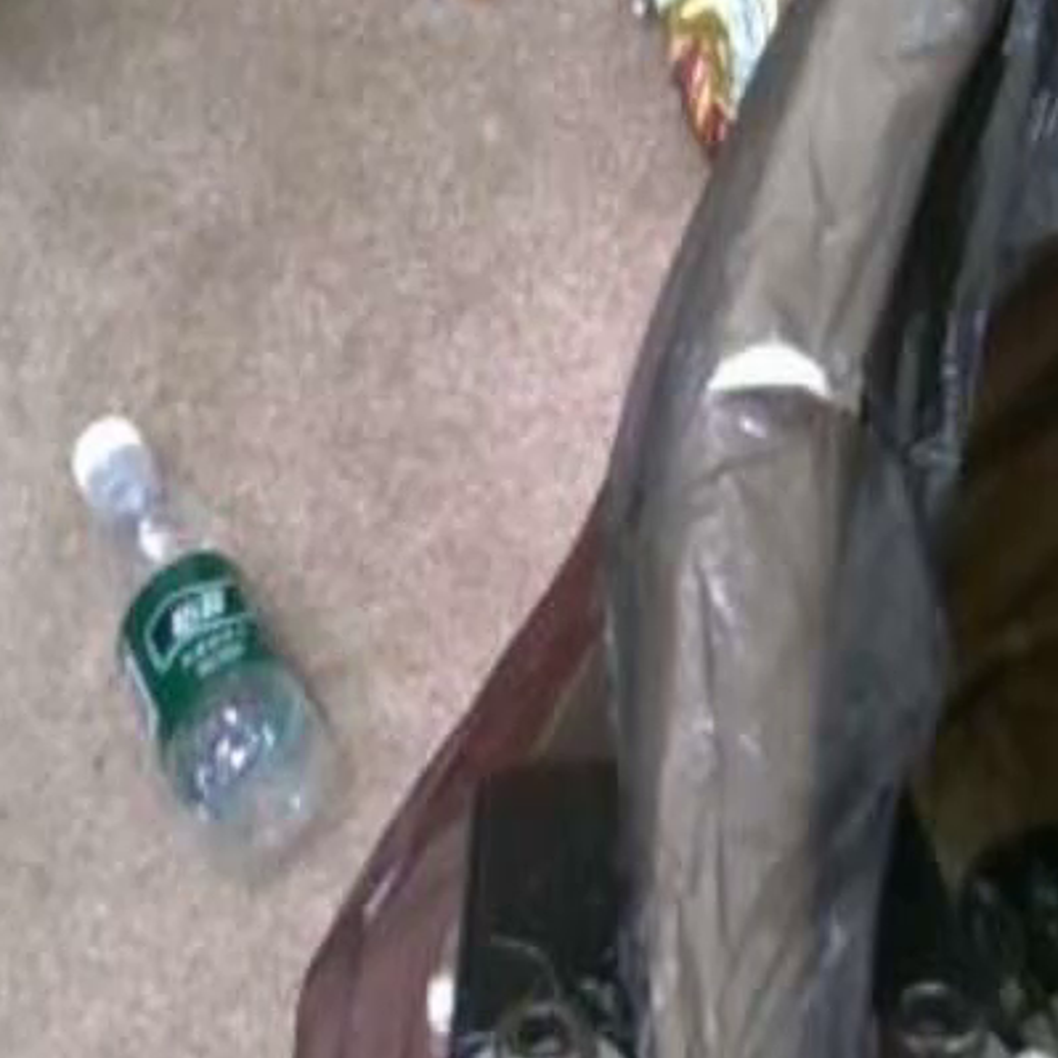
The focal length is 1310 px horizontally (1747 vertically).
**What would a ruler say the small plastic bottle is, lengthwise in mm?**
196

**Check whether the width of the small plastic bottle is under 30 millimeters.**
no

